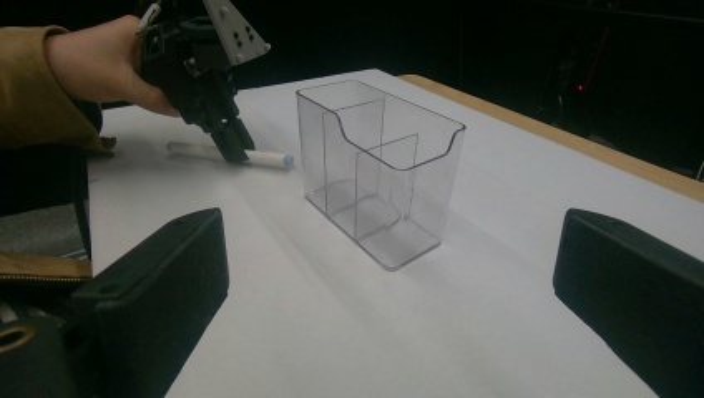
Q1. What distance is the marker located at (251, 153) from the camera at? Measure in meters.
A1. 0.39

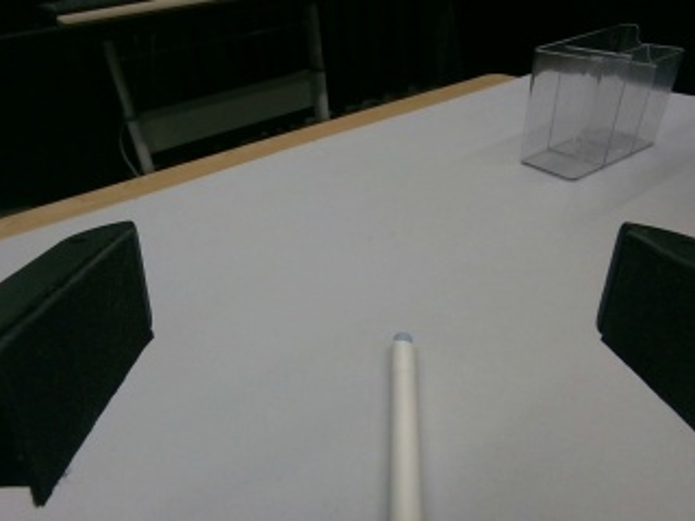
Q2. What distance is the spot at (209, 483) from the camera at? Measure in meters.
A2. 0.21

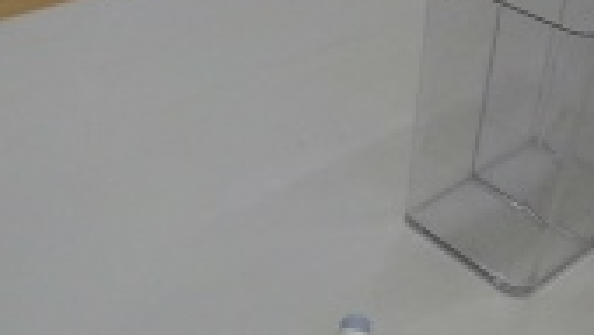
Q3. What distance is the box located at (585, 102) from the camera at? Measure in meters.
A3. 0.22

